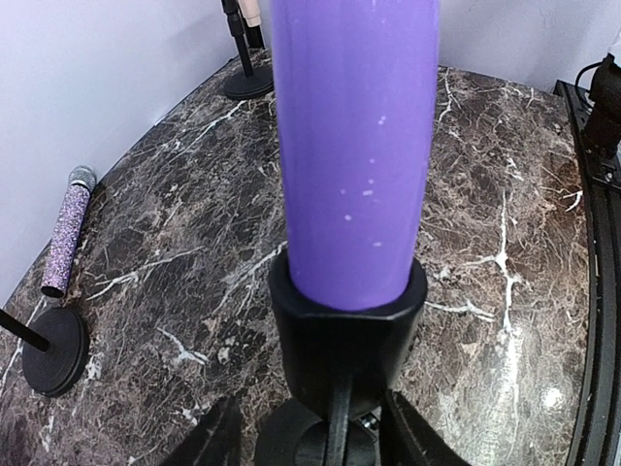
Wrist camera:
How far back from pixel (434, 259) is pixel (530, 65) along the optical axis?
About 19.0 cm.

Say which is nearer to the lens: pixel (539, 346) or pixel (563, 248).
Pixel (539, 346).

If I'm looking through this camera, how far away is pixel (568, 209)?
About 31.8 cm.

